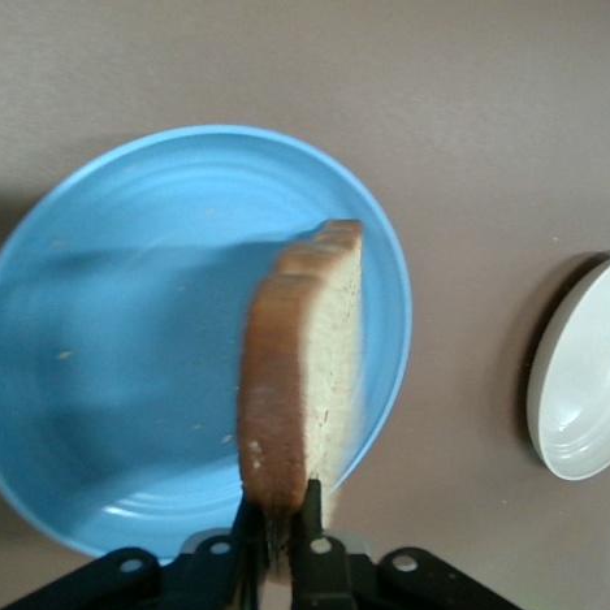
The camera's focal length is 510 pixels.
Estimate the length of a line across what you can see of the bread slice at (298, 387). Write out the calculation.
True size ≈ 8.0 cm
Edge pixels: (297, 510), (301, 243)
Size in the image = sqrt((301 - 297)^2 + (510 - 243)^2) = 267 px
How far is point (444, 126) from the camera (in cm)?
28.5
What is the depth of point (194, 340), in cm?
22.7
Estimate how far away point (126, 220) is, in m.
0.200
